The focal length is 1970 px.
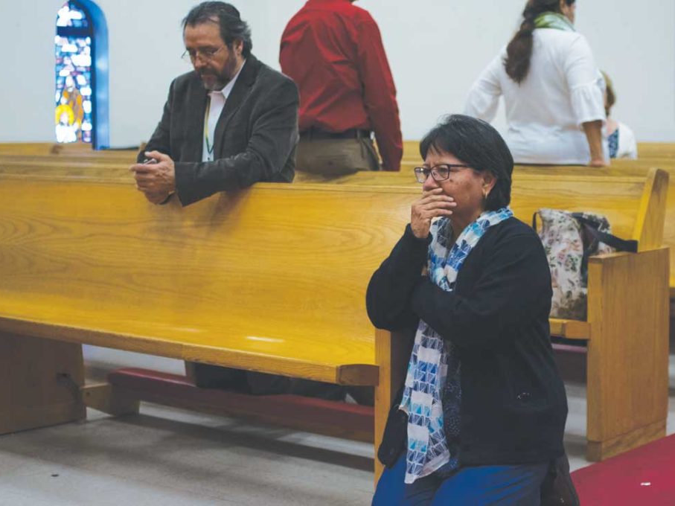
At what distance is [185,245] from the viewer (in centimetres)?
672

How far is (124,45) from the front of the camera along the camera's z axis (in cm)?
1857

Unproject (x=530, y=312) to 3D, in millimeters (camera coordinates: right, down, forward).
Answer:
(397, 121, 4044)

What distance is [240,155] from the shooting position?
6472 mm

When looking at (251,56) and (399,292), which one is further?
(251,56)

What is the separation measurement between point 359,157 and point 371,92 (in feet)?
1.06

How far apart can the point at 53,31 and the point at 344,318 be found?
11919 mm

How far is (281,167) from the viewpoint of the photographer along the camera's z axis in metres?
6.84

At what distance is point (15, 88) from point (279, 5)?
4.49m

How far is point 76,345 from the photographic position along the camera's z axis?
24.5ft

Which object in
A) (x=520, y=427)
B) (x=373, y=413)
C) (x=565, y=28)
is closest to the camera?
(x=520, y=427)

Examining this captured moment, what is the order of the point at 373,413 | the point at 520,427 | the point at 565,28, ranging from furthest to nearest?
the point at 565,28 > the point at 373,413 > the point at 520,427

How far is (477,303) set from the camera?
4011 millimetres

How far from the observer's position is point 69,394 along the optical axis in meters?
7.43

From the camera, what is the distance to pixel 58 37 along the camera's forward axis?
724 inches

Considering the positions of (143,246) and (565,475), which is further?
(143,246)

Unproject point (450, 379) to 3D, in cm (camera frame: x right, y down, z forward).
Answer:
(24, 27, 414)

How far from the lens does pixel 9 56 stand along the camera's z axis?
16.8m

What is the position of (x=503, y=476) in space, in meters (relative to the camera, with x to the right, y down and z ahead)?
(0.34, 0.46, 4.01)

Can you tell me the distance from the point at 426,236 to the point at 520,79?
4387mm

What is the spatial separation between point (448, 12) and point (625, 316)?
1232cm

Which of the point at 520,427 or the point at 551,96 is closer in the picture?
the point at 520,427

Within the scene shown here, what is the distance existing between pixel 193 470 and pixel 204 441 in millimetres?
606
